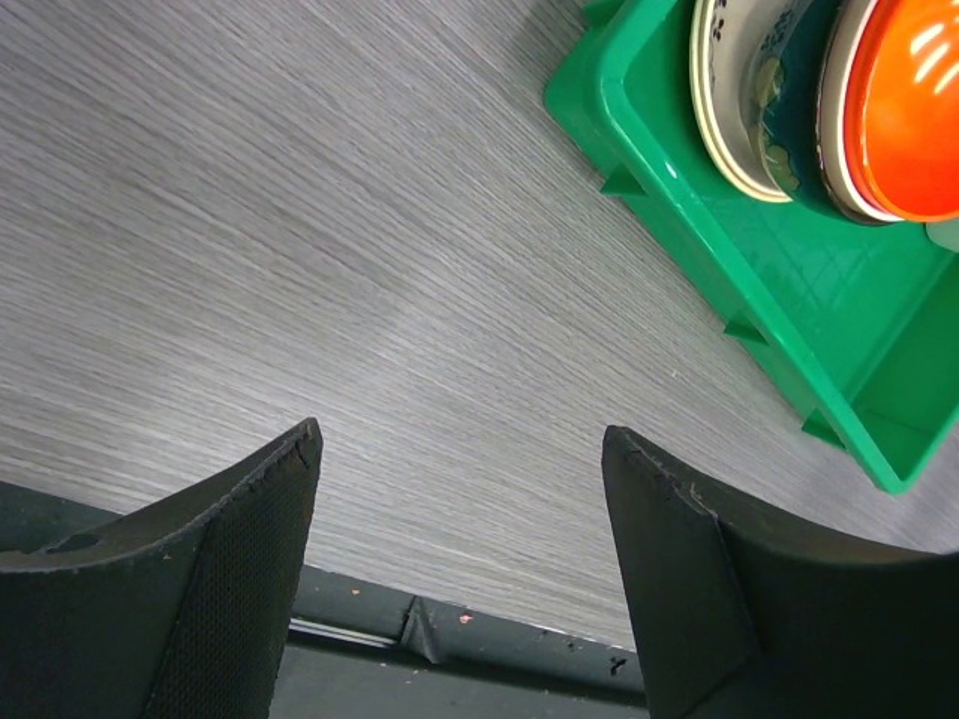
Distance from the claw tips to the bowl at x=904, y=83 is estimated at 22 centimetres.
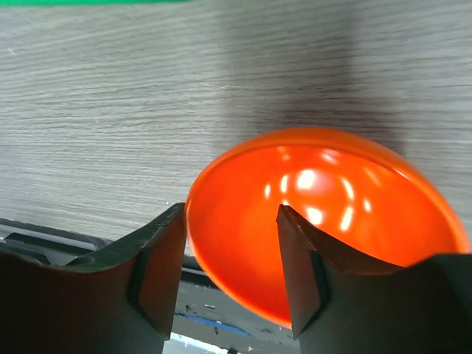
Distance from the claw tips to the orange-red bowl at x=358, y=191 is estimated at 7 centimetres.
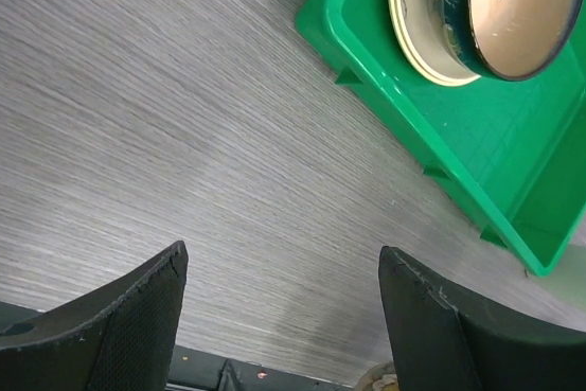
Distance from the claw tips to the bowl at x=509, y=0 is estimated at 29 centimetres.
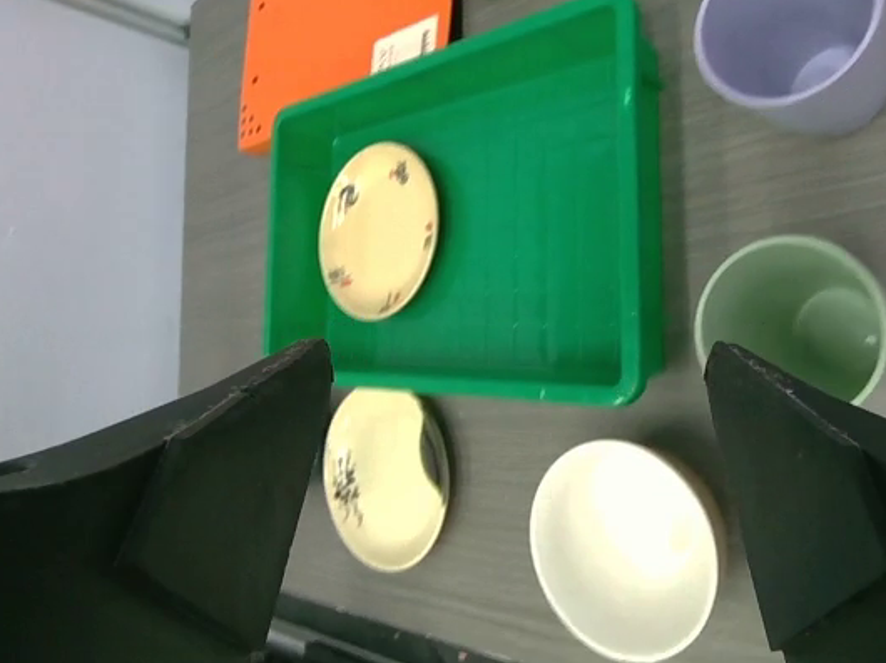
Distance from the claw tips to the green plastic bin at x=530, y=117 is estimated at 37 centimetres.
